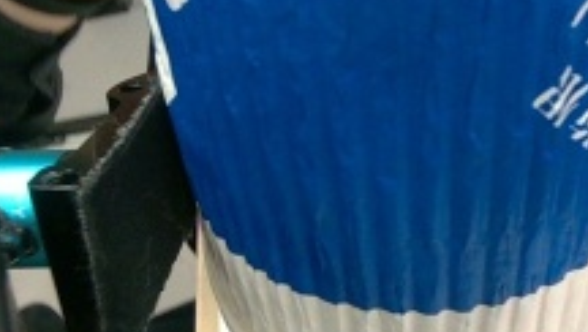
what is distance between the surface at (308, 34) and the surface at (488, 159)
The surface at (488, 159) lies at a distance from the surface at (308, 34) of about 1 inch.
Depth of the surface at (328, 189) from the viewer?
The picture puts the surface at (328, 189) at a depth of 3 inches.
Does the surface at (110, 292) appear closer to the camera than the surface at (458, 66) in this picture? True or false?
false
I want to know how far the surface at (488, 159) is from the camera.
The camera sees the surface at (488, 159) at a depth of 2 inches.
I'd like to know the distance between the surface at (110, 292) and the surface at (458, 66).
The vector from the surface at (110, 292) to the surface at (458, 66) has a length of 2 inches.
